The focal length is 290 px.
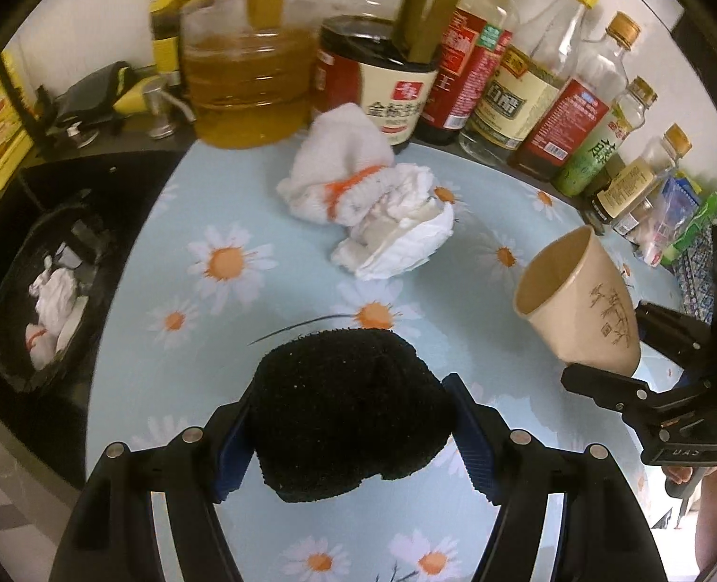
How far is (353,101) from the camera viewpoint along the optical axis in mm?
187

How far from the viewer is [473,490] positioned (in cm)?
15.0

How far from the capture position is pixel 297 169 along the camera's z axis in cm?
17.5

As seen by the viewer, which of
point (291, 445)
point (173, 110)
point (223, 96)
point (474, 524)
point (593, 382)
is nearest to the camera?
point (291, 445)

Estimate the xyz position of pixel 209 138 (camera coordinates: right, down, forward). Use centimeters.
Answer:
(-13.4, -13.9, 21.2)

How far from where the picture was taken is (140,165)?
0.678 ft

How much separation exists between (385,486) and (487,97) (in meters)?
0.330

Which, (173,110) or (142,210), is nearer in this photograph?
(142,210)

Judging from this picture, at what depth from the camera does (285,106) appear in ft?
0.678

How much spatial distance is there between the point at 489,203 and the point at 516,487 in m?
0.256

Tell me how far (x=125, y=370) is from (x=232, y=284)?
9.6 centimetres

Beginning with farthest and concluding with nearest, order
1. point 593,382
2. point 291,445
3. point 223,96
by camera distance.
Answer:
1. point 223,96
2. point 593,382
3. point 291,445

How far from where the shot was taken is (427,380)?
9.4 cm

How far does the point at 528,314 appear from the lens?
4.89 inches

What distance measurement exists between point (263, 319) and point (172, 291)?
0.225 ft

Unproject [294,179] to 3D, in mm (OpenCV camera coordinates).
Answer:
(-41, -73, 177)

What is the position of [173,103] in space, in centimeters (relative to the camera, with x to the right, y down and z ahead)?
(-15.8, -16.3, 17.4)

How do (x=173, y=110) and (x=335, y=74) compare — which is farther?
(x=173, y=110)

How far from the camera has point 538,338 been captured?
205 millimetres

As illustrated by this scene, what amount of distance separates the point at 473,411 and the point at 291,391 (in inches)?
2.33

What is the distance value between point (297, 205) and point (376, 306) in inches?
3.30

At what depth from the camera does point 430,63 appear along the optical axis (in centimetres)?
16.0

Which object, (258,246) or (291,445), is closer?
(291,445)
